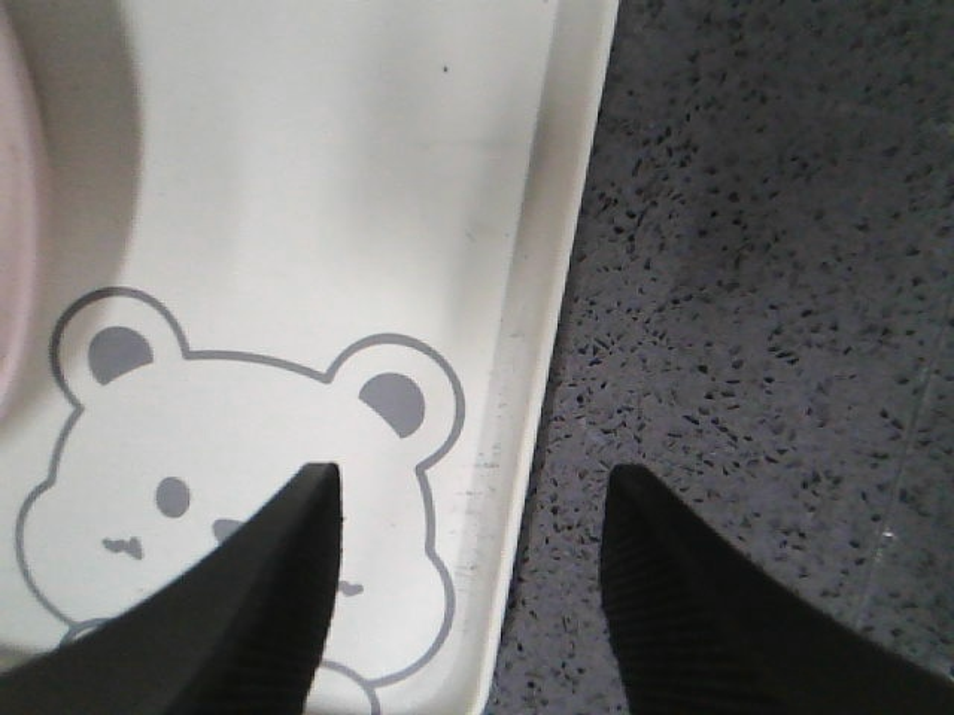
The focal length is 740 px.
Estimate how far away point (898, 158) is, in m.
0.175
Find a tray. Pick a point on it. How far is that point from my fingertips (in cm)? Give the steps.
Where the fingertips would meet: pixel (477, 518), depth ≈ 12.0 cm
Tray: pixel (316, 200), depth ≈ 18.5 cm
Forward = object depth − fingertip depth = 18.5 − 12.0 = 6.5 cm
Right of the fingertips ≈ -4.0 cm
Down from the fingertips ≈ -6.4 cm
Distance = √(forward² + right² + down²) = √(6.5² + (-4.0)² + (-6.4)²) = 10.0 cm
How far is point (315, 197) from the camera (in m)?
0.185
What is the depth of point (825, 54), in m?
0.173
